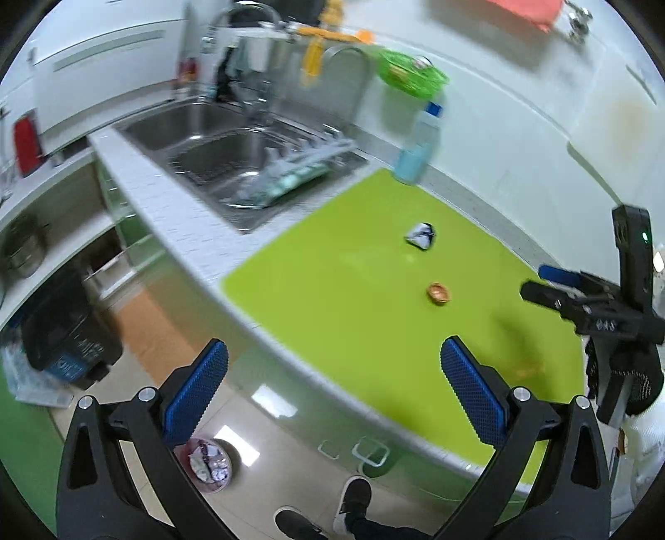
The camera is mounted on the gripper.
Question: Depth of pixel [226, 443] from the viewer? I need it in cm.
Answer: It's roughly 76.7 cm from the lens.

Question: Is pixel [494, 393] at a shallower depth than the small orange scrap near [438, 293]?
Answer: yes

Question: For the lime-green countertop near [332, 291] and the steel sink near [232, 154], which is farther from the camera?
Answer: The steel sink, I'd say.

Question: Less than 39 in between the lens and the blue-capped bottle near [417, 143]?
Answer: yes

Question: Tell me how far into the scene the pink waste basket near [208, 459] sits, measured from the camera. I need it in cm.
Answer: That's 67.7 cm.

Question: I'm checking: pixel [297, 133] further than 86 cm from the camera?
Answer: no

